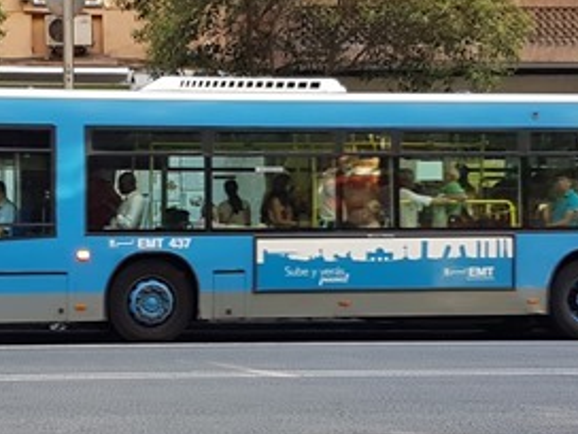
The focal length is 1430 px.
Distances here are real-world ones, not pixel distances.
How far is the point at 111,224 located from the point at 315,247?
237 cm

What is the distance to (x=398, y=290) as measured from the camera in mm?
16734

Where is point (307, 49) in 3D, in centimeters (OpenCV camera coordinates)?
(25, -238, 2054)

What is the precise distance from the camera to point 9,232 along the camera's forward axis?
1569cm

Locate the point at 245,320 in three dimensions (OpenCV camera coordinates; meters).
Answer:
(-0.51, 1.19, 16.49)

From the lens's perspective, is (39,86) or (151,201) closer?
(151,201)

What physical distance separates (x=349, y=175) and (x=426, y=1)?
3.65 meters

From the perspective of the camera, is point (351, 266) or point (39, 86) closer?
point (351, 266)

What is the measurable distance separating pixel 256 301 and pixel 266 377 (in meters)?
4.69

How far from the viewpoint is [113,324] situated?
16.1 metres

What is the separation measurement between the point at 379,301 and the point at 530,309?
184 centimetres

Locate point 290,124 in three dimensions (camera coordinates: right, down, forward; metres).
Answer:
(0.00, -1.07, 16.61)

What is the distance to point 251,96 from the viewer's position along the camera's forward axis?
16.6 metres

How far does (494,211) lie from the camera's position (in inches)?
672

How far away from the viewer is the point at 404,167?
1685 centimetres

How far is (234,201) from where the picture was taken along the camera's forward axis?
16.4 metres

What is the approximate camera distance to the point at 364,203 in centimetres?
1674

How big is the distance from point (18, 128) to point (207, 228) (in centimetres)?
242

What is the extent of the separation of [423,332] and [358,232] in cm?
222

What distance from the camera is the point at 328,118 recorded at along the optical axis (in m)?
16.7
